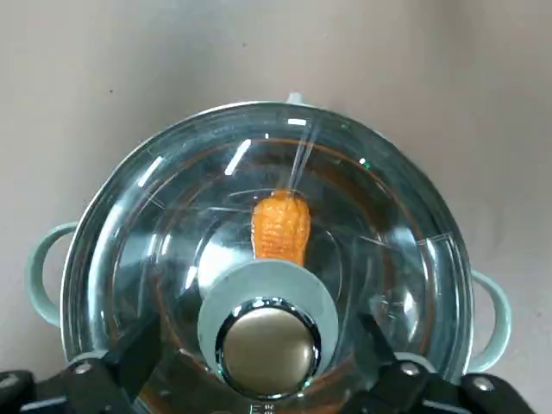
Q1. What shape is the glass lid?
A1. The glass lid is round.

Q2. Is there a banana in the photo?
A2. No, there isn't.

Q3. Report the point-to-point distance between the lid knob @ <268, 338> and the corn @ <279, 226>. (in millimetres)
A3. 105 millimetres

Q4. Depth estimate for the point at <35, 392>, please. (in millimetres)
A4. 93 millimetres

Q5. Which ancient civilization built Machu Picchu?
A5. Machu Picchu was built by the Inca civilization.

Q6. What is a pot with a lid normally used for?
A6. Cooking food

